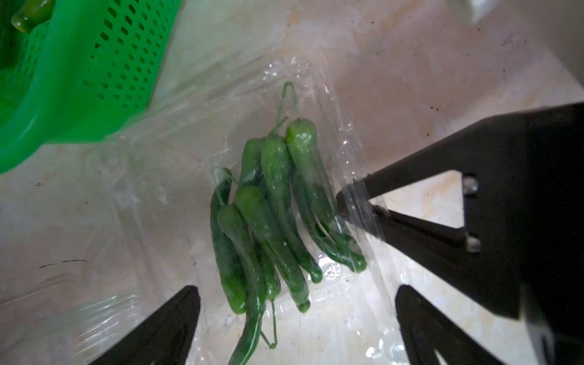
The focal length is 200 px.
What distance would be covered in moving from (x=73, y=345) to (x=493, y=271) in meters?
0.327

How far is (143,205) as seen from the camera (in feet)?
0.625

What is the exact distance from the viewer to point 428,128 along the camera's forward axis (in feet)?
0.587

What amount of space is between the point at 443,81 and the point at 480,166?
0.482 ft

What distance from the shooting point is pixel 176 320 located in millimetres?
81

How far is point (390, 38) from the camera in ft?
0.592

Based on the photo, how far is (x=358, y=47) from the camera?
181 millimetres

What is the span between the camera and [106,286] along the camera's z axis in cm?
19.2

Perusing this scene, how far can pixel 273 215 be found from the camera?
136 mm

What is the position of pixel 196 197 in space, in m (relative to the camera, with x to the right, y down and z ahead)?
(-0.089, 0.015, 0.188)

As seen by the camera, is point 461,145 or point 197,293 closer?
point 461,145

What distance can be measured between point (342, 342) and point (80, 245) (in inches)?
10.17

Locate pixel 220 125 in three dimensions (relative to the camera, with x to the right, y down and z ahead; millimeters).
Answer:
(-67, -47, 187)

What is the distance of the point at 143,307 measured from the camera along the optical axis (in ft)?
0.624

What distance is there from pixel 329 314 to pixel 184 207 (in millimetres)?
160

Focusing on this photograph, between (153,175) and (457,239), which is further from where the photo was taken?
(153,175)

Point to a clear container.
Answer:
(328, 104)

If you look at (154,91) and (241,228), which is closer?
(241,228)
